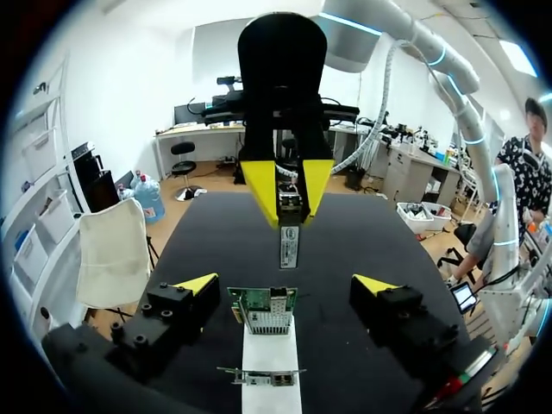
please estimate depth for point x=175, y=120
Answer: 239 centimeters
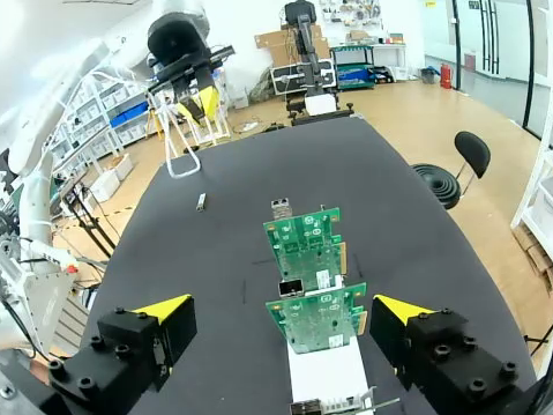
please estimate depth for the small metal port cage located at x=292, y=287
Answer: 15 centimeters
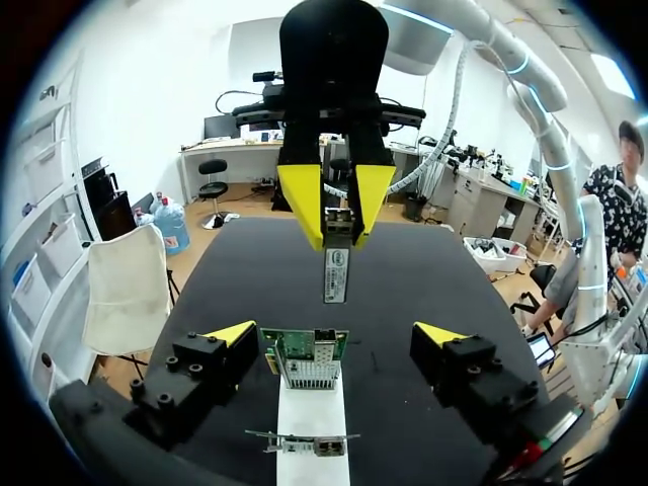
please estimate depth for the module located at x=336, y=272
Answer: 13 centimeters
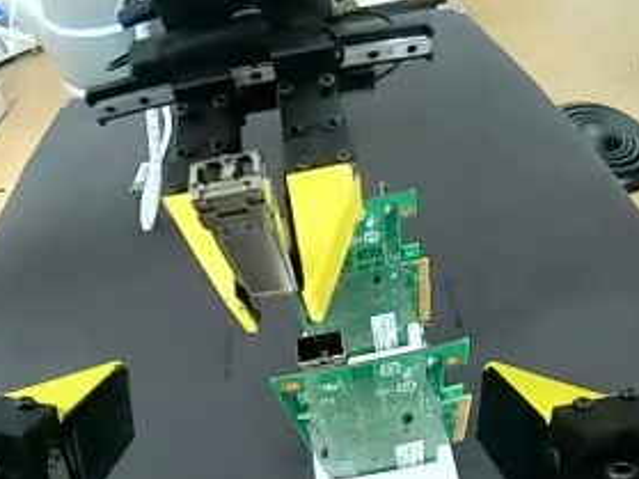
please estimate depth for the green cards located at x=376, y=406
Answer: 17 centimeters
